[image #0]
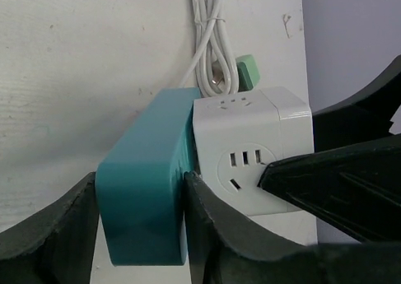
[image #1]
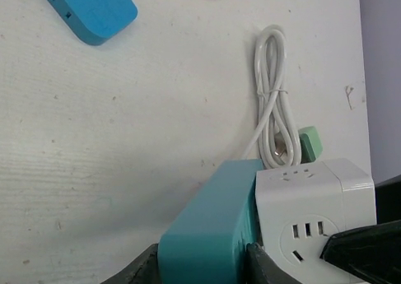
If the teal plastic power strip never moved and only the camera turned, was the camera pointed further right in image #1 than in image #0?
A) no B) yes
A
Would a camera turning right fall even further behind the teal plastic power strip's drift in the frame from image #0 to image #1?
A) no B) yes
A
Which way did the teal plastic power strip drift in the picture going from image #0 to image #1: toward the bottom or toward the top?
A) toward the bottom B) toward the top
A
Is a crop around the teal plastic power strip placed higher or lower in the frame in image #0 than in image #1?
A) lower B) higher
B
